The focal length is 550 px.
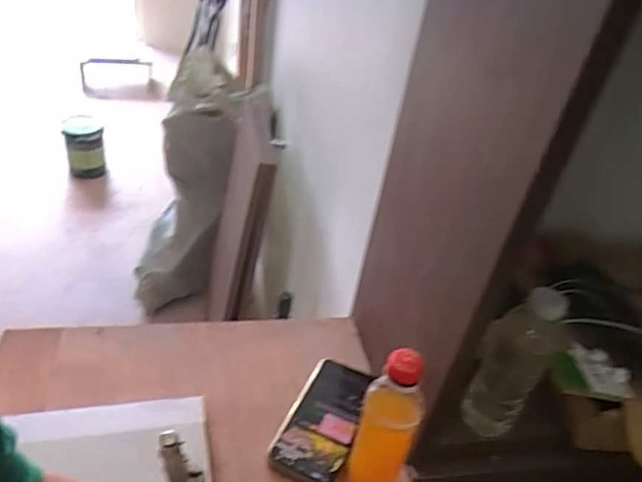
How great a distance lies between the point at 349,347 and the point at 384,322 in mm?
59

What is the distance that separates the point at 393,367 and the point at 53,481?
31.5 cm

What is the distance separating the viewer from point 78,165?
7.579 ft

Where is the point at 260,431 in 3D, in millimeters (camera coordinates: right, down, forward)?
(-67, 210, 602)

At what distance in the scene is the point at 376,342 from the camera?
727mm

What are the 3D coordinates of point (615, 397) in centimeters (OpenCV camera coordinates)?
(28.8, 15.4, 55.7)

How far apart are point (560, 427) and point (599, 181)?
32.3cm

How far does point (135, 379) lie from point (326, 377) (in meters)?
0.229

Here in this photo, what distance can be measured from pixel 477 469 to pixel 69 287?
156.4cm

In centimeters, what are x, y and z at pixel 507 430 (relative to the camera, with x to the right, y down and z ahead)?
(20.0, 20.5, 60.4)

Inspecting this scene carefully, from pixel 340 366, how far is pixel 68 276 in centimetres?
144.7

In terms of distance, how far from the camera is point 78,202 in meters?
2.193

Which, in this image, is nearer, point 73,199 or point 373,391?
point 373,391

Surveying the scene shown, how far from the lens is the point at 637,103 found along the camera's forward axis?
0.642 meters

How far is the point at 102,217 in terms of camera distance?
2.032 meters

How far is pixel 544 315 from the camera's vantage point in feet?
1.668

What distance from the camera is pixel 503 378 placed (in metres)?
0.539

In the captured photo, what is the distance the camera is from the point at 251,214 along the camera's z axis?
1609 millimetres

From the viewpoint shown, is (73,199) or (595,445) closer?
(595,445)

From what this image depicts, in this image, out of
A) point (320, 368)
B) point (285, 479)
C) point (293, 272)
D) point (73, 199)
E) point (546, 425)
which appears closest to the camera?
point (285, 479)

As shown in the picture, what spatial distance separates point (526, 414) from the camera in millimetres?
628

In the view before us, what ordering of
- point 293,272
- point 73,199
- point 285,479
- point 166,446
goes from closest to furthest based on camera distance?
point 166,446
point 285,479
point 293,272
point 73,199

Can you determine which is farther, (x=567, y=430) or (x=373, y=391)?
(x=567, y=430)
